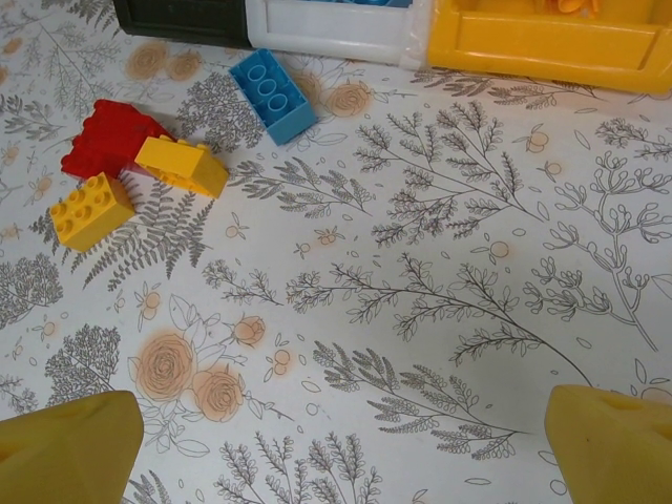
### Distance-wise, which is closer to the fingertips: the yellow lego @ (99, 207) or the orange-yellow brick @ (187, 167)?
The orange-yellow brick

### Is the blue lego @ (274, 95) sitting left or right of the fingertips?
Left

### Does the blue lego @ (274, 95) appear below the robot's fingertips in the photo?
No

